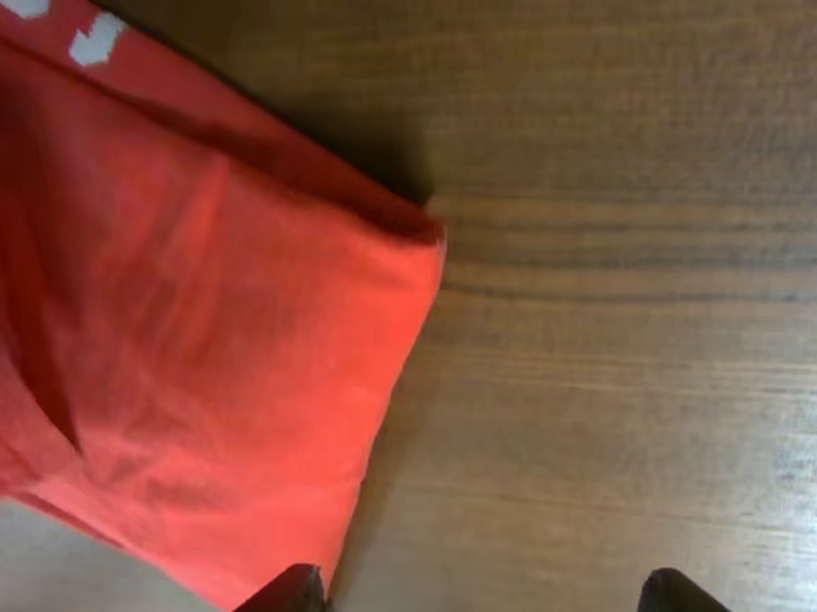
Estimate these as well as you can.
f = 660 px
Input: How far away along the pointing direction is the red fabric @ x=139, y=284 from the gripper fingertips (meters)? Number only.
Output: 0.116
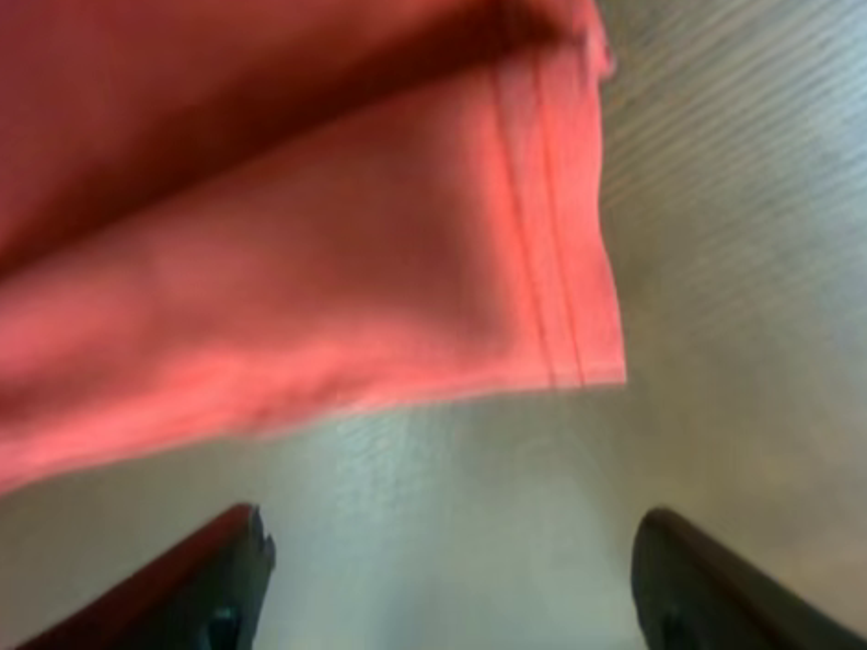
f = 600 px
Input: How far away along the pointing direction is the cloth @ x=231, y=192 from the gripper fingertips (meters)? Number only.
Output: 0.060
